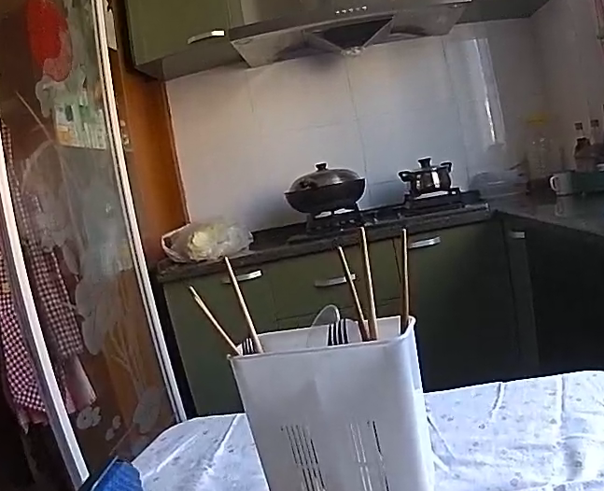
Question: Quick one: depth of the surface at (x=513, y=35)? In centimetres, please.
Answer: The camera is 243.5 centimetres from the surface at (x=513, y=35).

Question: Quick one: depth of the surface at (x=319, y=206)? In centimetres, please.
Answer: The camera is 223.7 centimetres from the surface at (x=319, y=206).

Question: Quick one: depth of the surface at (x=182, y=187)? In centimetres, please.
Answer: The camera is 263.0 centimetres from the surface at (x=182, y=187).

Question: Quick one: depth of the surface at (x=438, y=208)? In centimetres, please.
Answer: The camera is 215.2 centimetres from the surface at (x=438, y=208).

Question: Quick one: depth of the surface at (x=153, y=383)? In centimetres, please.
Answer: The camera is 192.8 centimetres from the surface at (x=153, y=383).

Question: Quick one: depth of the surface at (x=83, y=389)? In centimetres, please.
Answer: The camera is 142.5 centimetres from the surface at (x=83, y=389).

